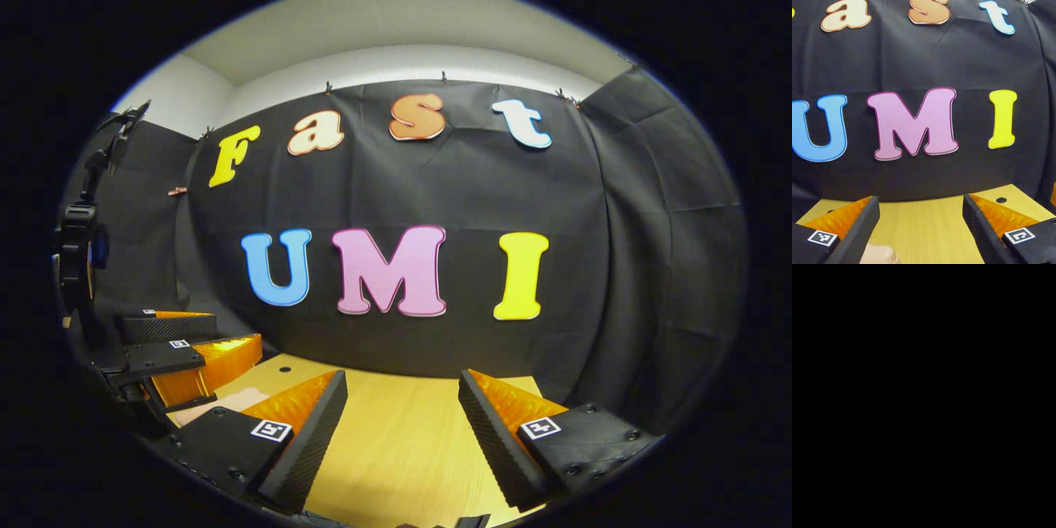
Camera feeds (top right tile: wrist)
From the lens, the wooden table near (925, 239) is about 52.0 cm away.
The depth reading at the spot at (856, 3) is 54.1 cm.
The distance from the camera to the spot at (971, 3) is 61.3 cm.
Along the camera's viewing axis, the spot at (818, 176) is 70.8 cm out.
